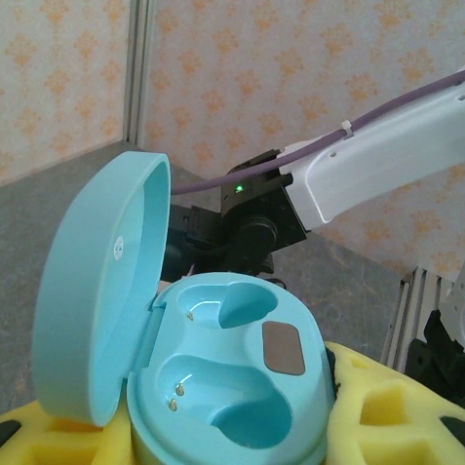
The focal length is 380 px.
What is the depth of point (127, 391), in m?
0.067
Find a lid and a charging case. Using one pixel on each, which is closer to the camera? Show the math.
Lid: at (101, 275), depth ≈ 5.4 cm
Charging case: at (215, 362), depth ≈ 7.5 cm
Compare the depths: 5.4 < 7.5
Answer: lid
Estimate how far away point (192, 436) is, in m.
0.060
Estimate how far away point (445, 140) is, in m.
0.273
